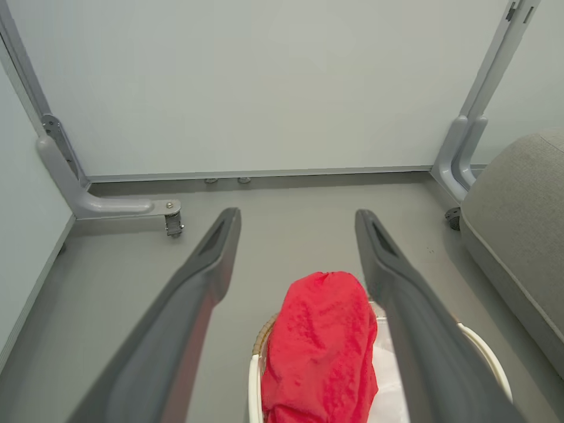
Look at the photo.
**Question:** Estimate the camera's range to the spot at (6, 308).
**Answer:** Looks like 15.9 inches.

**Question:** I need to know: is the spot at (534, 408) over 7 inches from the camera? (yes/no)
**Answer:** Yes.

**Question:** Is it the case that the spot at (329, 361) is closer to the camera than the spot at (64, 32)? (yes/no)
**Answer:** Yes.

